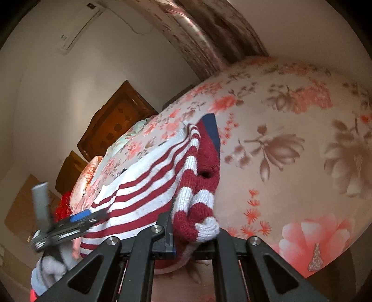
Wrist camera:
Estimate the distance between the camera and point (86,145). Give it in m.
approximately 1.99 m

How far does the camera sit from the bedspread at pixel (301,139)? Give it in m.
approximately 0.11 m

checking depth order, point (64,140) or point (81,80) nearer the camera?
point (81,80)

What depth would a depth sensor at the camera report for point (159,114)? Give it in m.
approximately 0.56 m

dist point (158,92) to the bedspread at pixel (301,139)? Give it in m.
approximately 1.83 m

how far is point (159,114) from point (81,80) in real life
Give it in m.
approximately 1.91 m

What depth does the camera see point (72,98) at? Give it in m.
approximately 1.58 m

Which object, point (158,92) or point (286,113), has more distance to the camera?
point (158,92)

